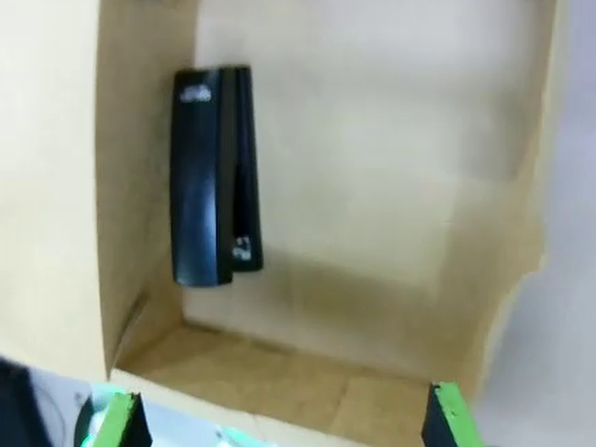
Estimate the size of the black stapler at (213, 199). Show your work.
Actual size ≈ 10.8 cm
Edge pixels: (204, 70), (219, 284)
Size in the image = √((219 - 204)² + (284 - 70)²) = 215 px
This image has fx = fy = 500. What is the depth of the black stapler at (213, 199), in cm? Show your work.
Distance from the camera = focal length · actual size / size in the image = 500 · 10.8 / 215 = 25.1 cm
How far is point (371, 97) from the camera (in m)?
0.239
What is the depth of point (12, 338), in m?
0.270
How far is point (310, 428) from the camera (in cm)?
23.1
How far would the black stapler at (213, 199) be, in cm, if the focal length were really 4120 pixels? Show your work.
Distance from the camera = focal length · actual size / size in the image = 4120 · 10.8 / 215 = 207.0 cm
